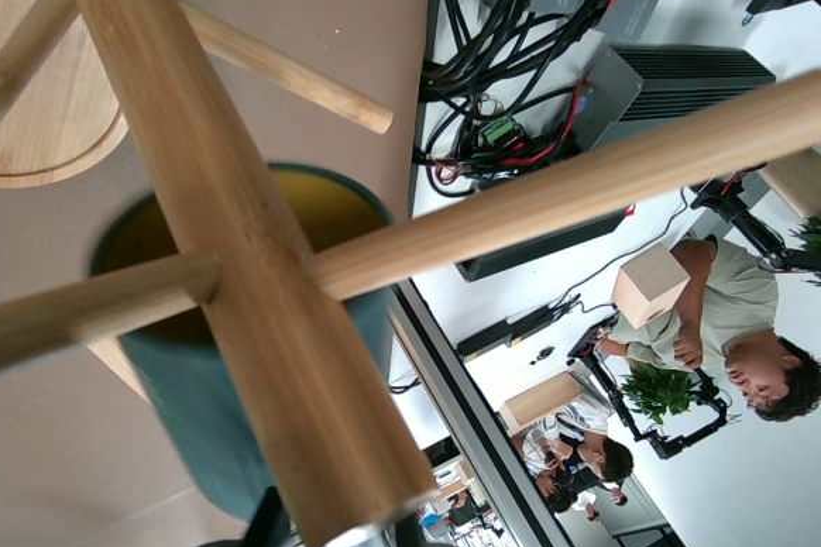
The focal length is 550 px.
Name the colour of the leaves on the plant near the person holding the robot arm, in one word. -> Green
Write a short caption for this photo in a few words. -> Wooden peg stand close up in a robotics workspace
The gripper tips — how far from the cup @ column 188, row 398, in millimeters? A rough figure will do. Digits only. -> 65
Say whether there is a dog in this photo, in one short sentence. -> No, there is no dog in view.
